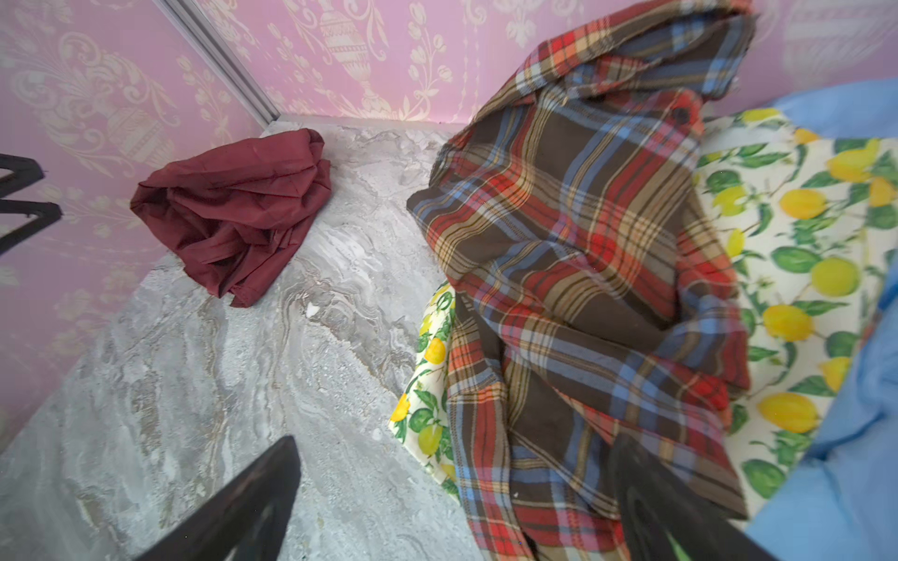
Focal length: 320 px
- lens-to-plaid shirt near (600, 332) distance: 19.3 centimeters
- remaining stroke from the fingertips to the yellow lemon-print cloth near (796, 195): 14.8 centimeters
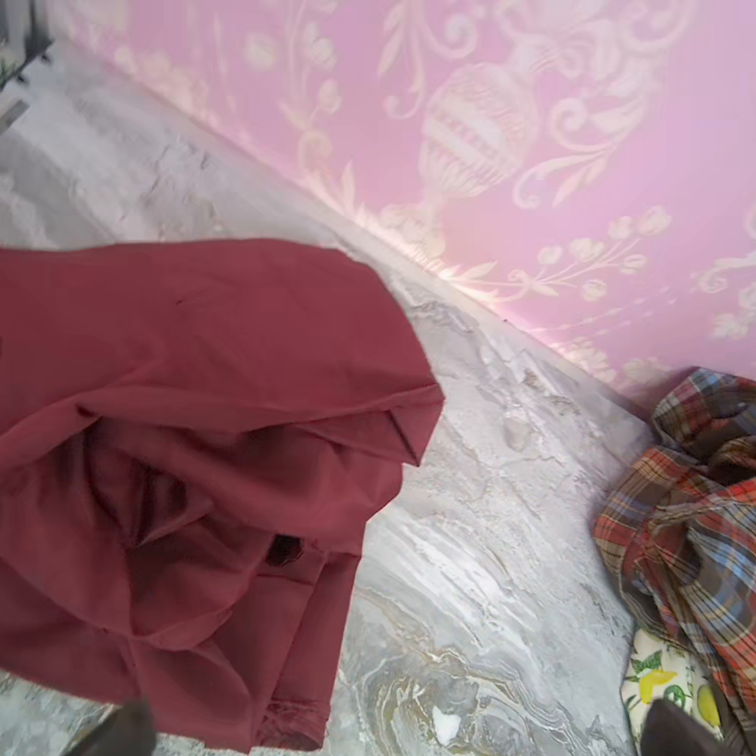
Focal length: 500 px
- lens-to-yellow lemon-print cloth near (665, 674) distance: 38.7 centimeters
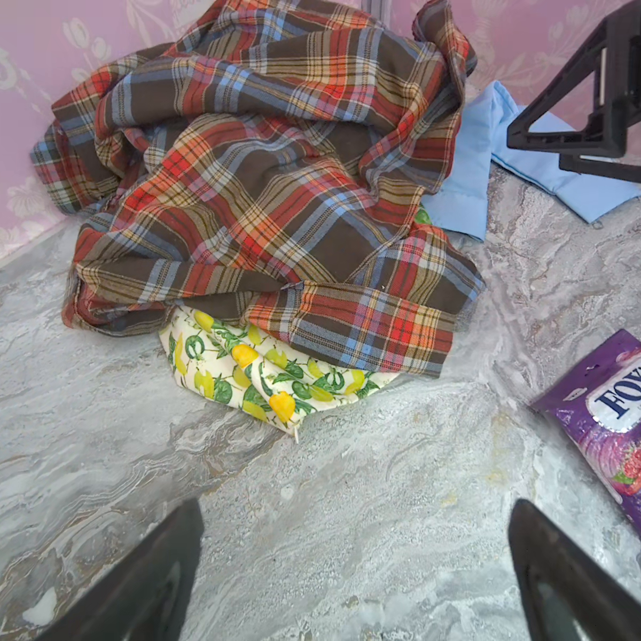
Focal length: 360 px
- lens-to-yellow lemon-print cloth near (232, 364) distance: 30.9 centimeters
